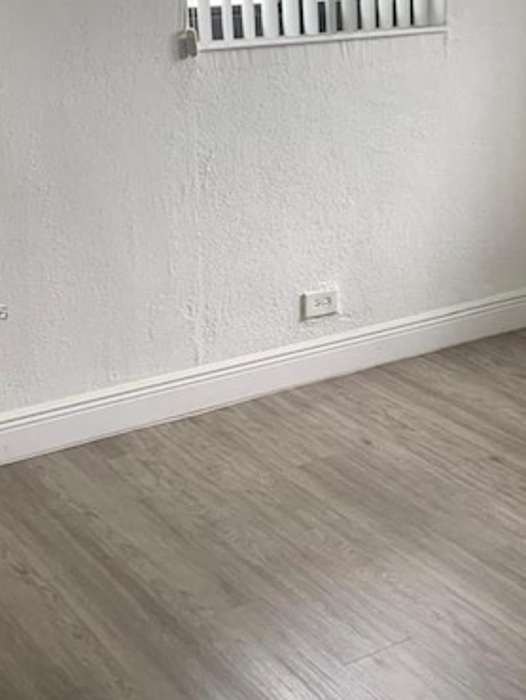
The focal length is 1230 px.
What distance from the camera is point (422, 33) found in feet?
12.5

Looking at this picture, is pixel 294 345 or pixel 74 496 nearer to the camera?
pixel 74 496

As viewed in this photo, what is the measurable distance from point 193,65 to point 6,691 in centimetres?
180

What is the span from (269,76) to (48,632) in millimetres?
1751

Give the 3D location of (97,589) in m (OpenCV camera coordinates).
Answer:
(-0.35, 0.52, 2.71)

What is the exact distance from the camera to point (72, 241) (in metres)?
3.37

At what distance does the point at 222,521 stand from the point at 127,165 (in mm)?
1038

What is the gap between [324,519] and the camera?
2967 mm

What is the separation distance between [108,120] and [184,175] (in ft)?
0.90

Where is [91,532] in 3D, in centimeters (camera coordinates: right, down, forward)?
(-40, 43, 297)

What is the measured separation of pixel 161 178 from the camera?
11.3ft

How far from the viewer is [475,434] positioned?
3424 millimetres

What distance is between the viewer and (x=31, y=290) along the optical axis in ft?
11.0

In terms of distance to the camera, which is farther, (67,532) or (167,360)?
(167,360)

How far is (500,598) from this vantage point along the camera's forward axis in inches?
101

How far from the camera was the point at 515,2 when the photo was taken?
3.96 metres

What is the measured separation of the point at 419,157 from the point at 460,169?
0.19 metres

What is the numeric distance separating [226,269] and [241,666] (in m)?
1.50

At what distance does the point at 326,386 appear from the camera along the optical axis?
384 centimetres

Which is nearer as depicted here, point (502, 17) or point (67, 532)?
point (67, 532)

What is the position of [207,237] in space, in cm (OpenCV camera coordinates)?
(-16, -33, 357)
